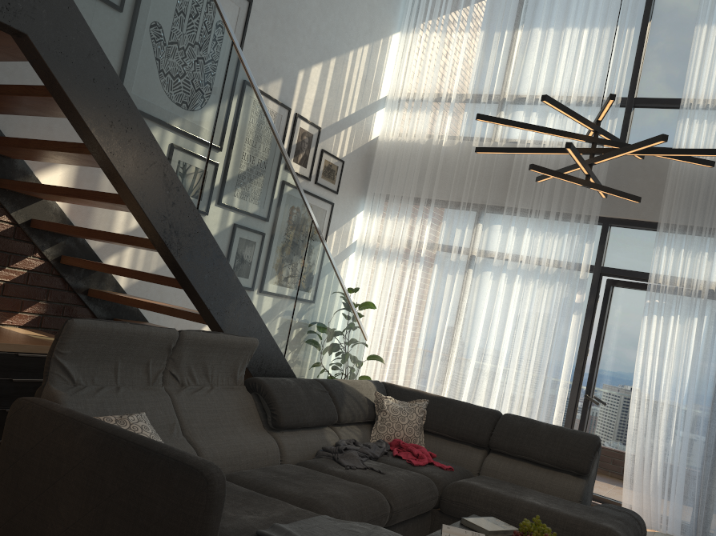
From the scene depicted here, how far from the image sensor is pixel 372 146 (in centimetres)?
738

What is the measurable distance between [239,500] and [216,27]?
89.6 inches

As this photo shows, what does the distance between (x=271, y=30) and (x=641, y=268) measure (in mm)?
3724

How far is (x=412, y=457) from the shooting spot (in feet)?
14.1

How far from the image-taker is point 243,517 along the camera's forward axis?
259 centimetres

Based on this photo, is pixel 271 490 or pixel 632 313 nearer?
pixel 271 490

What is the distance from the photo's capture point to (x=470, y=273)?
6756 mm

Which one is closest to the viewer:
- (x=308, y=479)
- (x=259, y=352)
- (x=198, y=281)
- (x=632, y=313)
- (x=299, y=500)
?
(x=299, y=500)

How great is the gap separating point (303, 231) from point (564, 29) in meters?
3.66

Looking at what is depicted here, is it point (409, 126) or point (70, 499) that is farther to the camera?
point (409, 126)

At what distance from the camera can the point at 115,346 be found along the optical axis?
3.07 metres

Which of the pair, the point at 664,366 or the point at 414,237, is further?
the point at 414,237

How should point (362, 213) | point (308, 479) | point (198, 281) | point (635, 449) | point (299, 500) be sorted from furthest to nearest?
1. point (362, 213)
2. point (635, 449)
3. point (198, 281)
4. point (308, 479)
5. point (299, 500)

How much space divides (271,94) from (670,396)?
13.2 ft

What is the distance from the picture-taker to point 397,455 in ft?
14.2

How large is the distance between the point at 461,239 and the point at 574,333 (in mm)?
1420

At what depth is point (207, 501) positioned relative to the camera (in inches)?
88.2

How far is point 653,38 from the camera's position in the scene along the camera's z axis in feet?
21.2

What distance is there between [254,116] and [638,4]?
4150 millimetres

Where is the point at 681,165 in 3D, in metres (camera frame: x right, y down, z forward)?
(2.65, -0.84, 5.86)

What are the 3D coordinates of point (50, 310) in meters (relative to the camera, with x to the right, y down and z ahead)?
(-1.88, 0.26, 4.31)

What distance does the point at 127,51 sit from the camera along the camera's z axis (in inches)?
123

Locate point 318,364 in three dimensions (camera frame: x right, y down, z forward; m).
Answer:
(-0.27, 0.66, 4.87)
